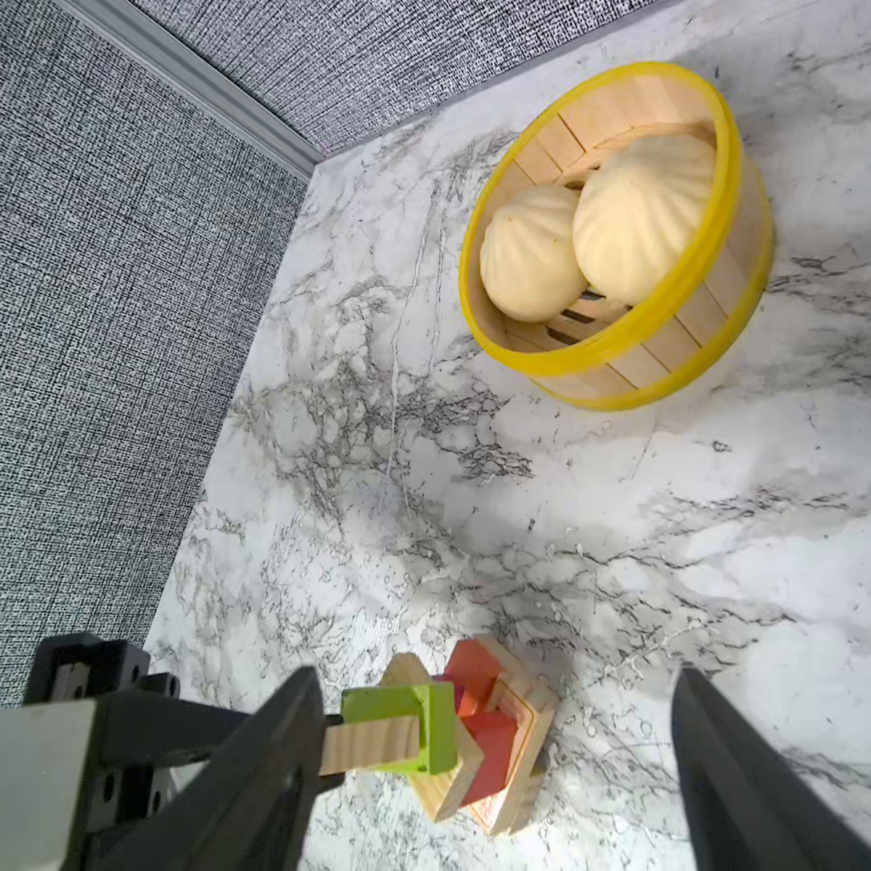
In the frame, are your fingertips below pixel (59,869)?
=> no
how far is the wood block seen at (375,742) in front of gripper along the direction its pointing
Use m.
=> 0.054 metres
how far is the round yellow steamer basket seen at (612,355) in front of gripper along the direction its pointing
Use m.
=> 0.151 metres
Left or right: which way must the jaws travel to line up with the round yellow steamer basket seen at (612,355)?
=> right
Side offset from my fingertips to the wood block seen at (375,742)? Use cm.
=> left: 4.6 centimetres
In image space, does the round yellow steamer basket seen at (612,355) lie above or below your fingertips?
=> above
